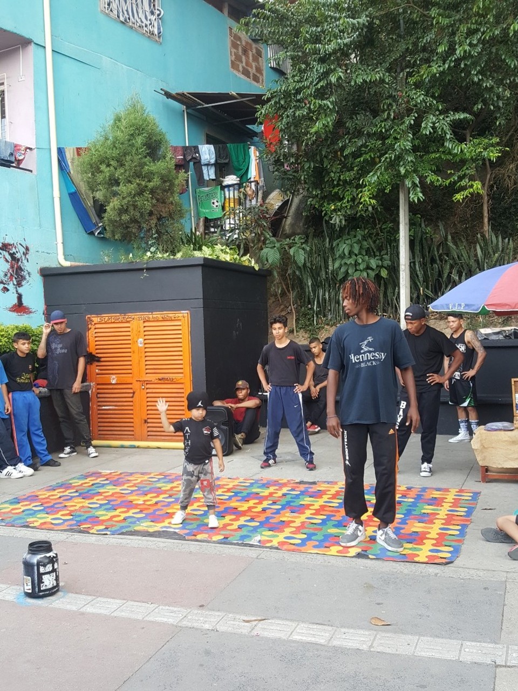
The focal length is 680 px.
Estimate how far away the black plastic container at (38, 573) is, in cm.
430.9
